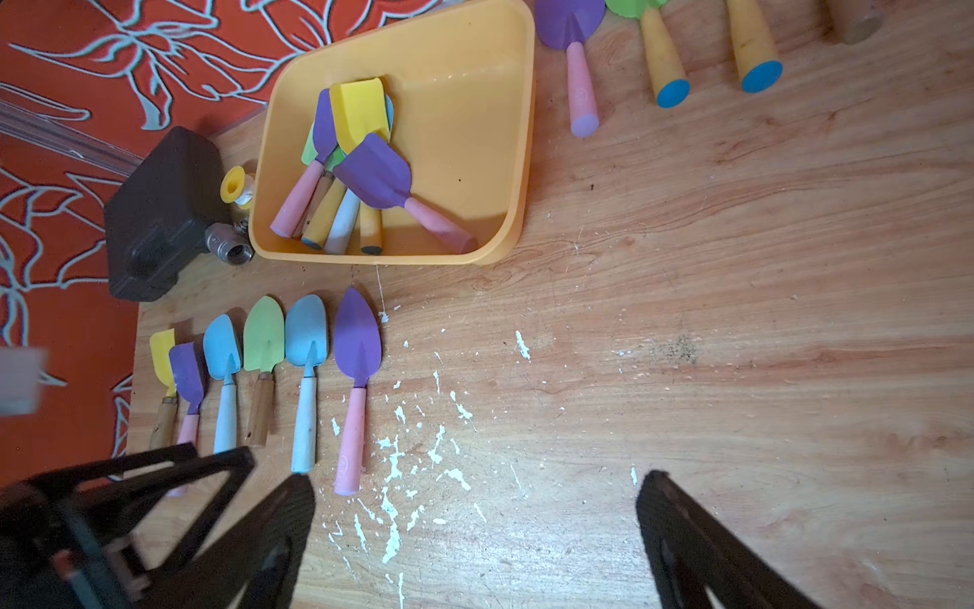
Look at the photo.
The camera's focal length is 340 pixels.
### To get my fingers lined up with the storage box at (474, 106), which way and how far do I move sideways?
0.7 centimetres to the left

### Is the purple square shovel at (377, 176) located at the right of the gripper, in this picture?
no

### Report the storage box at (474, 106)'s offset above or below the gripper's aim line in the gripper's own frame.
9.6 centimetres up

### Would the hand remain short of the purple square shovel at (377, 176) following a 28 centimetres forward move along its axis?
yes

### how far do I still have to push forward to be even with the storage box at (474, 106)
~38.5 centimetres

